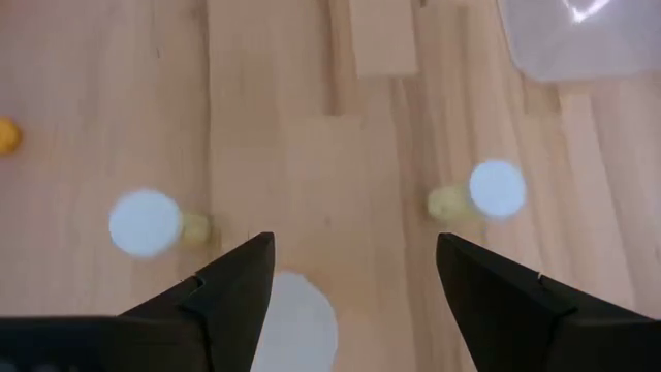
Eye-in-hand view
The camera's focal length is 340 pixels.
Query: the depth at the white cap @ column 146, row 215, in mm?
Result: 133 millimetres or so.
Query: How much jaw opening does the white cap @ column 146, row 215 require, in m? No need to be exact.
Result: Roughly 0.03 metres.
